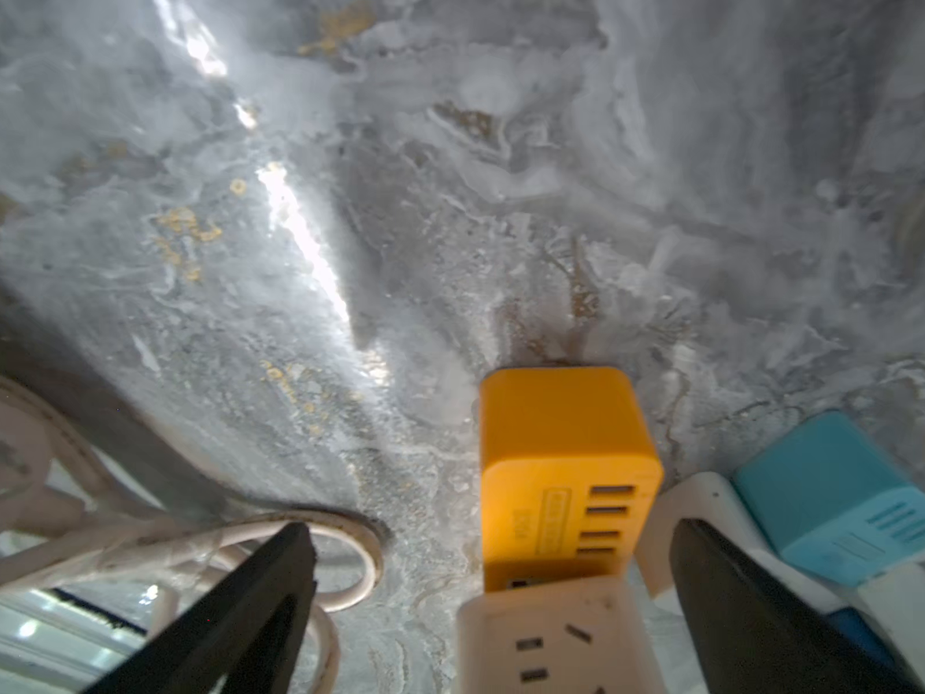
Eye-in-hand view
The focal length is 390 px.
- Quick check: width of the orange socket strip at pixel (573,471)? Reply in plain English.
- To grasp the orange socket strip at pixel (573,471), the gripper must open about 4.7 cm.
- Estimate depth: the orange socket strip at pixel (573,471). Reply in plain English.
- From where the picture was taken, the orange socket strip at pixel (573,471) is about 9.8 cm away.
